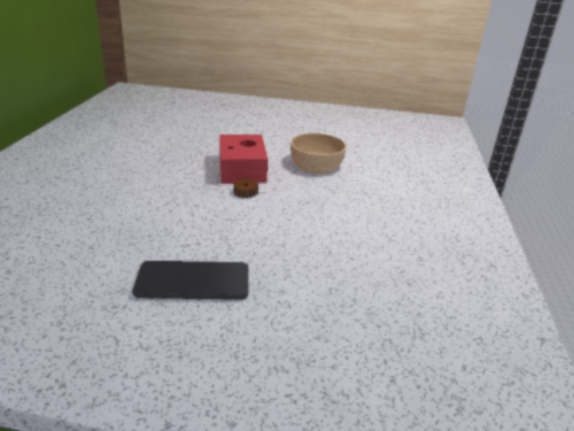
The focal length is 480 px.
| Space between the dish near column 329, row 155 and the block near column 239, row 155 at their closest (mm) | 51 mm |
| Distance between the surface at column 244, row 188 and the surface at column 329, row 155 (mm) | 172 mm |
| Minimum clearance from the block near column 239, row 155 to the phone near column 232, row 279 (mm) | 231 mm |
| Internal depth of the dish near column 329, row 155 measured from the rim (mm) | 36 mm |
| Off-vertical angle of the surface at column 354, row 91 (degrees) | 0 degrees |
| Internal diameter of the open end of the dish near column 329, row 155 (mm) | 100 mm |
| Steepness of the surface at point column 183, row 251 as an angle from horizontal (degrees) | 0 degrees |
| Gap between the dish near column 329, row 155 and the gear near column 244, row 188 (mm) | 105 mm |
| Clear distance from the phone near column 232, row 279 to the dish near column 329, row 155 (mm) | 295 mm |
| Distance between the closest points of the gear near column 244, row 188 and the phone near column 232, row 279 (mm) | 181 mm |
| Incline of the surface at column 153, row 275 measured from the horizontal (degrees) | 0 degrees |
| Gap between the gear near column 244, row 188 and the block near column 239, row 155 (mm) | 10 mm |
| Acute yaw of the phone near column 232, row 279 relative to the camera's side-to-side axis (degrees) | 3 degrees |
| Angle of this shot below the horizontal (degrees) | 32 degrees |
